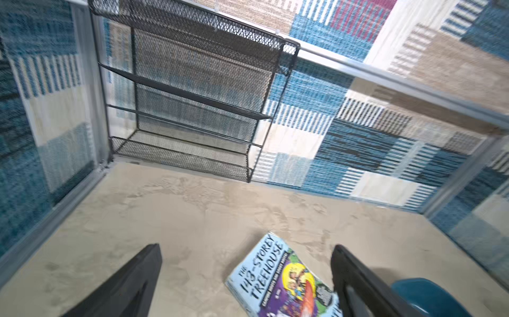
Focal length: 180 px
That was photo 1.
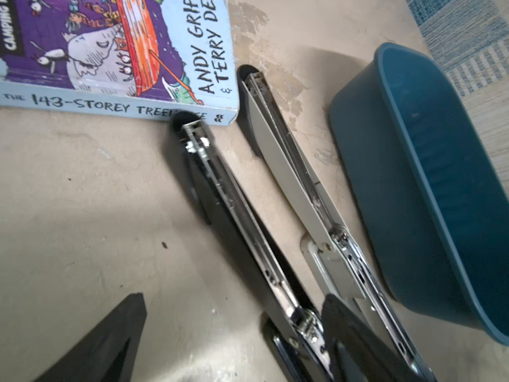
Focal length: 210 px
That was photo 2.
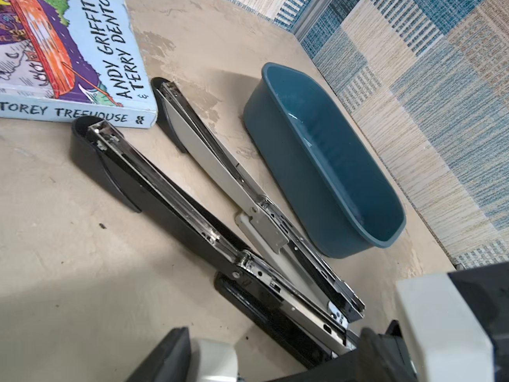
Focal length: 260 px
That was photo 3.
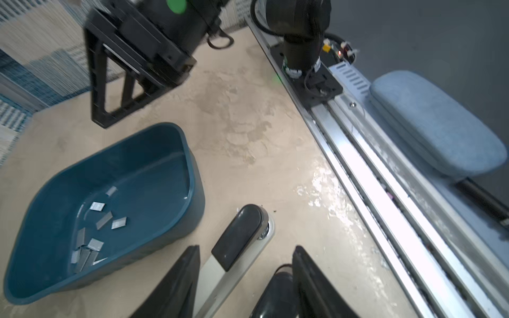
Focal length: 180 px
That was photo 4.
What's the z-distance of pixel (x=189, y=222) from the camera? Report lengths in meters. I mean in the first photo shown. 0.401 m
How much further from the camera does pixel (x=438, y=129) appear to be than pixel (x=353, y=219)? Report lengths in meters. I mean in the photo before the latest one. 0.346 m
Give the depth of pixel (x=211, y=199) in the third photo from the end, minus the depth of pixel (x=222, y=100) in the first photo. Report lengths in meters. -0.368 m
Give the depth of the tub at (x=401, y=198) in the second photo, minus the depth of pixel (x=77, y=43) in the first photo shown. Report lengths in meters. -0.190 m
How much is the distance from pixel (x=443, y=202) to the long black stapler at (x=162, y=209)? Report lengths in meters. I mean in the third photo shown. 0.672 m
